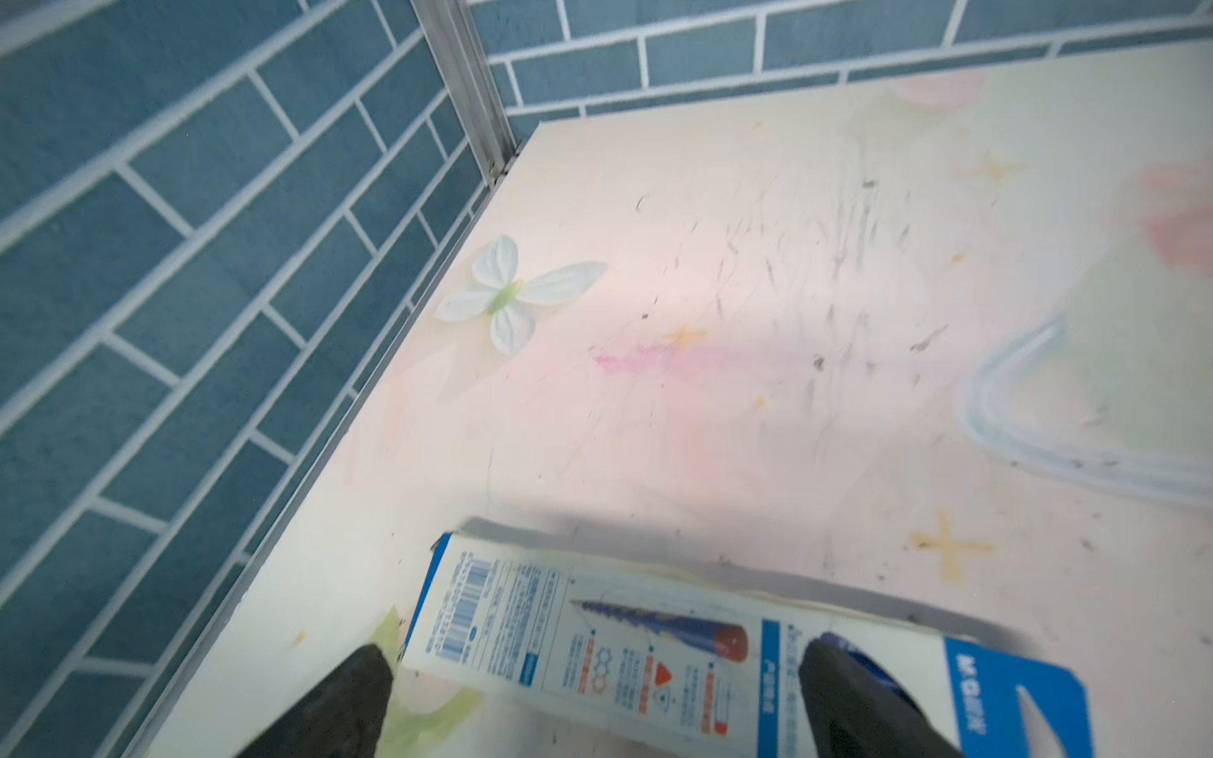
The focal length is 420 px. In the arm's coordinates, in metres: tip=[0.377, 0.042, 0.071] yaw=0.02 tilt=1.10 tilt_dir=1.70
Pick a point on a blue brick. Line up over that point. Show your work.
Blue brick: at (158, 480)
Where the gripper would land: (625, 671)
Offset right in the image ~ -0.248 m
Offset up in the image ~ 0.090 m
Image right, in the arm's axes = (cos(yaw), sin(yaw)) = (cos(0.02), sin(0.02)) = (1.000, 0.020)
Image up, in the arm's axes = (-sin(yaw), cos(yaw)) = (-0.020, 1.000)
Move = offset right * image right + offset up * image up = -0.248 * (1.000, 0.020) + 0.090 * (-0.020, 1.000) = (-0.250, 0.085) m
Target = tip + move = (0.377, 0.042) + (-0.250, 0.085) = (0.127, 0.127) m
Length of the move = sqrt((-0.250)**2 + 0.085**2) = 0.264 m
Lined up to begin with (within 0.02 m)? 0.264 >= 0.02, so no
